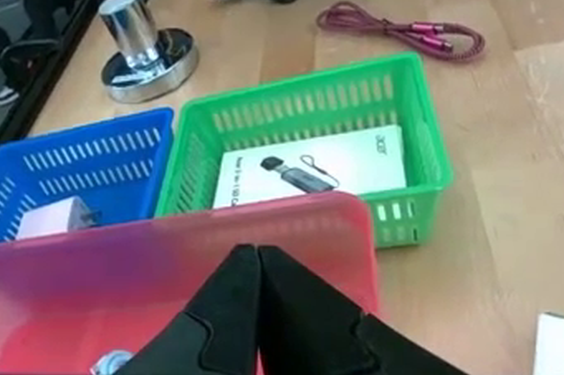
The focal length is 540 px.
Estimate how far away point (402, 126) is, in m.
0.34
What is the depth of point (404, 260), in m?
0.29
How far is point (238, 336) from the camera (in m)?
0.07
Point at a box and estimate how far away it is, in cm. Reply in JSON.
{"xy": [349, 162], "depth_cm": 32.6}
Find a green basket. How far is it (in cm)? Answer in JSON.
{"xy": [361, 96], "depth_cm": 33.7}
